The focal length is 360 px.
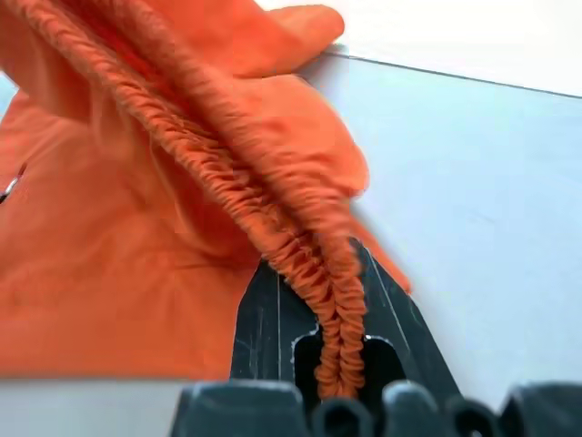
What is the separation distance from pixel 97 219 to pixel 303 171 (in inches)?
5.38

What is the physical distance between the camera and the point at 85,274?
0.155 m

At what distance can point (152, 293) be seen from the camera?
0.147 metres

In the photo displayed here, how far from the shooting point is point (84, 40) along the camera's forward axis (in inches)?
2.69

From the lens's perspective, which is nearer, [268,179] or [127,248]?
[268,179]

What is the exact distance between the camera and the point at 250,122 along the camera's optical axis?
68mm

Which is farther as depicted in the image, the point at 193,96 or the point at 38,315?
the point at 38,315

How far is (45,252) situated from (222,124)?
0.460 feet

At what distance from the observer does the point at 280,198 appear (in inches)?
2.62

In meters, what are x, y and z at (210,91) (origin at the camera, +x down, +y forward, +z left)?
(-0.024, 0.068, 0.014)

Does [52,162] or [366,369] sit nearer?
[366,369]

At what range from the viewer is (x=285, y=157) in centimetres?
6.7

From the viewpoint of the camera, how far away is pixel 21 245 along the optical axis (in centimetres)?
16.6

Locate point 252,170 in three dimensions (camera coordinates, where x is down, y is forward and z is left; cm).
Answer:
(-0.9, 6.8, 0.6)

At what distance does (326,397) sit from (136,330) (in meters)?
0.104

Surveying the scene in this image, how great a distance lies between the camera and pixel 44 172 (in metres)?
0.188

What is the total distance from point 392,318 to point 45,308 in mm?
151

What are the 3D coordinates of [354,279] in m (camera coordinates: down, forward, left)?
(0.011, 0.063, -0.012)

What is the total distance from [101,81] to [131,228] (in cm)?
10.6

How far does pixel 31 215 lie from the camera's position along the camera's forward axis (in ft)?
0.571

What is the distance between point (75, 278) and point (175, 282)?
0.155 feet
